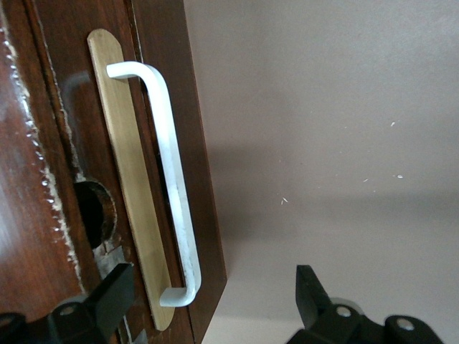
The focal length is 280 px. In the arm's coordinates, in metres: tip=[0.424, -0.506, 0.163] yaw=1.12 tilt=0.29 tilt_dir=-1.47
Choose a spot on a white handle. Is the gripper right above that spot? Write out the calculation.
White handle: pixel (174, 297)
Where the gripper would land: (258, 193)
Offset right in the image ≈ -0.037 m
Offset up in the image ≈ -0.032 m
Image right, in the arm's axes = (cos(yaw), sin(yaw)) = (cos(1.12), sin(1.12)) = (0.436, 0.900)
Image up, in the arm's axes = (-sin(yaw), cos(yaw)) = (-0.900, 0.436)
Move = offset right * image right + offset up * image up = -0.037 * (0.436, 0.900) + (-0.032) * (-0.900, 0.436) = (0.013, -0.047) m
New position = tip + move = (0.424, -0.506) + (0.013, -0.047) = (0.437, -0.553) m
Length of the move = sqrt(0.013^2 + (-0.047)^2) = 0.049 m
Lined up (within 0.02 m)? 0.049 >= 0.02, so no
